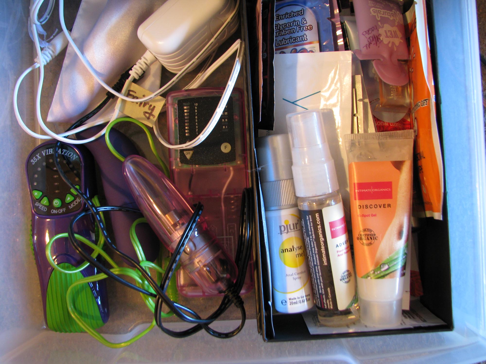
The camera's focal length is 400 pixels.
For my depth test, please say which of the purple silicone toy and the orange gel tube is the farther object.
the purple silicone toy
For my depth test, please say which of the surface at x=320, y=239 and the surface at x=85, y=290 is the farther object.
the surface at x=85, y=290
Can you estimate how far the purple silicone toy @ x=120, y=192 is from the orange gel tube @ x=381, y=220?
16.5cm
